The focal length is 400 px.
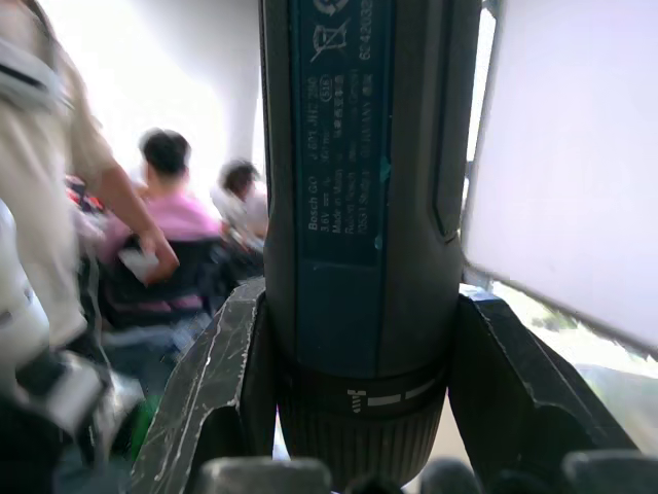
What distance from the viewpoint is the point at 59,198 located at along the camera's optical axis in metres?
0.80

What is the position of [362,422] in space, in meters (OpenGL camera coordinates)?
(0.006, -0.033, -0.076)

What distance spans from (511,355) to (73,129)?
1029mm

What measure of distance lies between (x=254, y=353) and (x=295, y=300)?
11 mm

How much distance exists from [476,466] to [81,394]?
0.32 metres

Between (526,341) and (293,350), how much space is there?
4.0cm

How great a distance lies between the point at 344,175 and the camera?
62 mm

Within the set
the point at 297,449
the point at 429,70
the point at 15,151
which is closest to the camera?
the point at 429,70

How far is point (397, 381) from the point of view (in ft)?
0.24

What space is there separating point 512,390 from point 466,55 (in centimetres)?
5.2

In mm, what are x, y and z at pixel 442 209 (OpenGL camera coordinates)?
(18, 6, -65)

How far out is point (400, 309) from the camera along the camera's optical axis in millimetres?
68

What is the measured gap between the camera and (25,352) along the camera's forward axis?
0.915ft

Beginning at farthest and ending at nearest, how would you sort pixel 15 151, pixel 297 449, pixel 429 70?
pixel 15 151, pixel 297 449, pixel 429 70

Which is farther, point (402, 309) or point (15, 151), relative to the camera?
point (15, 151)

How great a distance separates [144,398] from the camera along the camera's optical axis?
34.0 centimetres

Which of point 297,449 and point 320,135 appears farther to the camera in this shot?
point 297,449

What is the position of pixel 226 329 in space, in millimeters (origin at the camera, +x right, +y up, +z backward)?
(-18, -15, -70)

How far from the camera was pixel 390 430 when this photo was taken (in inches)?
3.02

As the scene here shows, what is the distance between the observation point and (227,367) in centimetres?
6.3

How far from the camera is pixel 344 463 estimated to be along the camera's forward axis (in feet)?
0.26

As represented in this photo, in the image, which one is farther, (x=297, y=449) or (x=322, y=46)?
(x=297, y=449)

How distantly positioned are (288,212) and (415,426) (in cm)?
4.9
